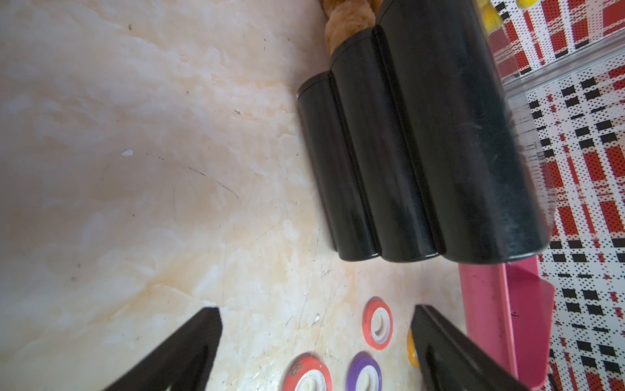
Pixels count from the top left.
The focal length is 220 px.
What's the depth of the surface at (254, 223) in this frame? Round it.

0.21 m

Find the distance between the surface at (352, 110) and the camera. Round it.

0.21 m

I'm checking: the surface at (274, 68) further than 0.5 m from the camera? Return a boolean.

False

